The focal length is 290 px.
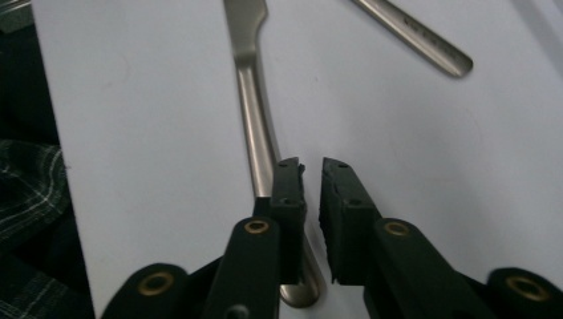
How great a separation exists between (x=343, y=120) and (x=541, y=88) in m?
0.084

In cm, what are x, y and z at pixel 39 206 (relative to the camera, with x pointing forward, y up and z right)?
(21.0, -3.5, -17.7)

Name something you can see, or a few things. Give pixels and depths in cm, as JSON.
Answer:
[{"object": "knife handle", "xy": [255, 113], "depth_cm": 13.3}]

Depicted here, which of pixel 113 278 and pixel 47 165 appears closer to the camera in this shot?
pixel 113 278

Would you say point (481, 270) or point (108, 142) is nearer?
point (481, 270)

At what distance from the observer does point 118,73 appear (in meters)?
0.147

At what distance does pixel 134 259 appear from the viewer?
0.404ft

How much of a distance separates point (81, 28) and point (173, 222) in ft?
0.395

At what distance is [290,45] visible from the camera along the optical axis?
0.460 feet

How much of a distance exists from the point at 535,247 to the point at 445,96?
0.222 ft

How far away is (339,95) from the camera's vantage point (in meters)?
0.132

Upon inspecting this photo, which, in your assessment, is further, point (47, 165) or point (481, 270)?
point (47, 165)

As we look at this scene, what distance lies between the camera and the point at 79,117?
14.3cm

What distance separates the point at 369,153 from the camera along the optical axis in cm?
12.4

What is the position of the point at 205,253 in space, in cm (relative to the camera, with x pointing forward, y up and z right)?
(12.1, -3.9, -3.2)

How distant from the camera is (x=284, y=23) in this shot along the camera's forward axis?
0.472 feet

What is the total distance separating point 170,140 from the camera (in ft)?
0.444

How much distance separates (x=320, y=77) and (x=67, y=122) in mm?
128
